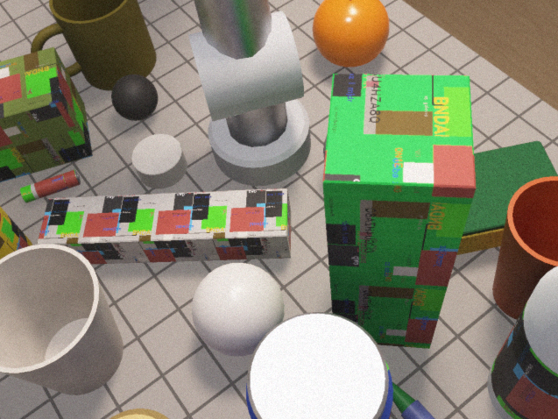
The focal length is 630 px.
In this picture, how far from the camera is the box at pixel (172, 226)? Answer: 0.497 m.
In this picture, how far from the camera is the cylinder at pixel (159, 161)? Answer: 0.551 m.
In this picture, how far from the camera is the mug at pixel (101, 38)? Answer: 0.578 m.
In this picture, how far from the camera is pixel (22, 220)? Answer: 0.561 m.
